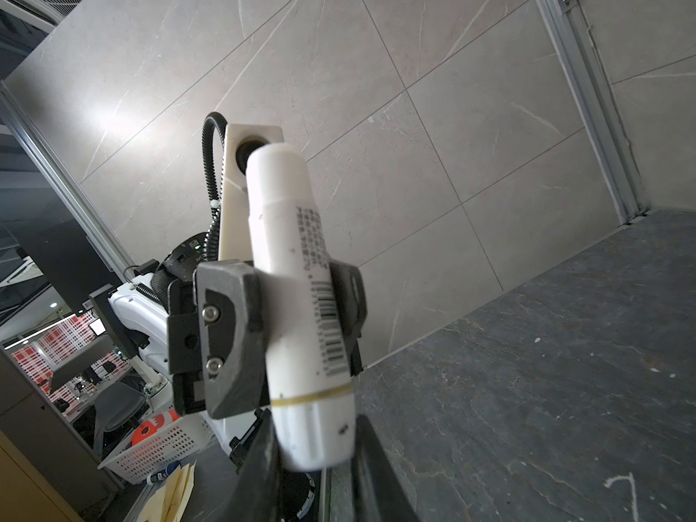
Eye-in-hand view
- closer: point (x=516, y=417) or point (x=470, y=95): point (x=516, y=417)
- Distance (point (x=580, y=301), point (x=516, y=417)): 22.8cm
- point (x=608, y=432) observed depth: 33.3cm
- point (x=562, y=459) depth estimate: 33.1cm
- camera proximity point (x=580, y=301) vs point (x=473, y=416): point (x=473, y=416)
